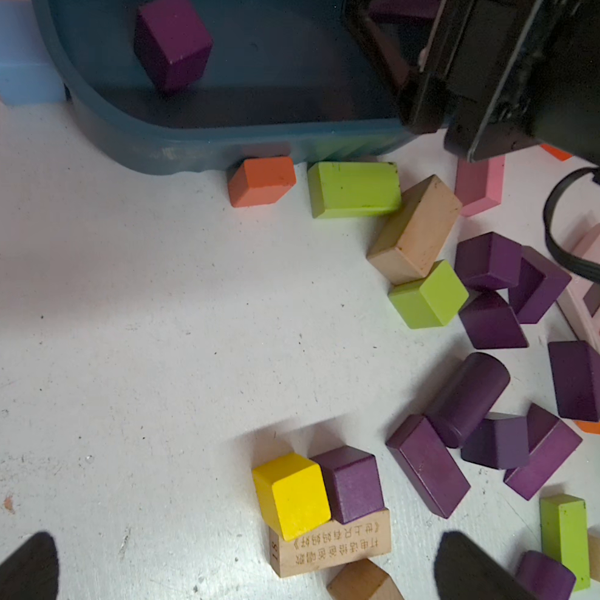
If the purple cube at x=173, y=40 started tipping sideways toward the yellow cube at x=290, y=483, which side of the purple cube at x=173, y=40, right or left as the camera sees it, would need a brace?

right

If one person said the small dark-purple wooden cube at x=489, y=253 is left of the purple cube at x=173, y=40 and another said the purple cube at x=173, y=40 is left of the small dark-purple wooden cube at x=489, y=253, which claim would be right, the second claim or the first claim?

the second claim

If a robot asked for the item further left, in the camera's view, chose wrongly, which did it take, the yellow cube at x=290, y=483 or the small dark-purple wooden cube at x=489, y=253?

the small dark-purple wooden cube

